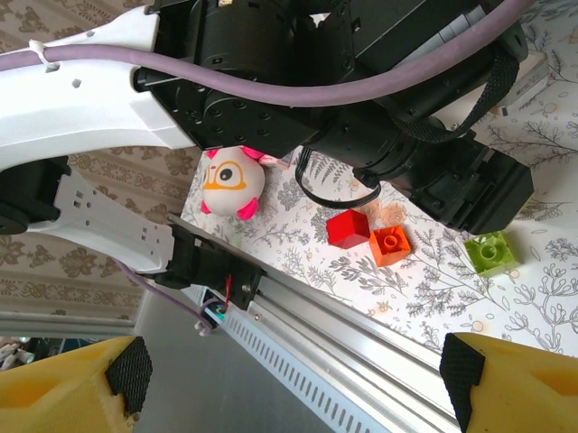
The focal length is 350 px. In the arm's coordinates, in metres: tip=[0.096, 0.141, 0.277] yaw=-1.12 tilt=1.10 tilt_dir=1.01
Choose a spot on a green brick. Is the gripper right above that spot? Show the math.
Green brick: pixel (489, 250)
Spot straight below the gripper: (552, 360)
Gap right in the picture ≈ -0.017 m
Gap up in the picture ≈ 0.087 m
Picture right, in the arm's axes = (cos(yaw), sin(yaw)) = (cos(-1.12), sin(-1.12)) = (0.436, -0.900)
Picture up, in the arm's axes = (-sin(yaw), cos(yaw)) = (0.900, 0.436)
Move = gap right × picture right + gap up × picture up = -0.017 × (0.436, -0.900) + 0.087 × (0.900, 0.436) = (0.071, 0.053) m
Target = tip + move = (0.096, 0.141) + (0.071, 0.053) = (0.167, 0.194) m
Length of the move = √(0.071² + 0.053²) = 0.089 m
Lined up (within 0.02 m)? 0.089 ≥ 0.02, so no
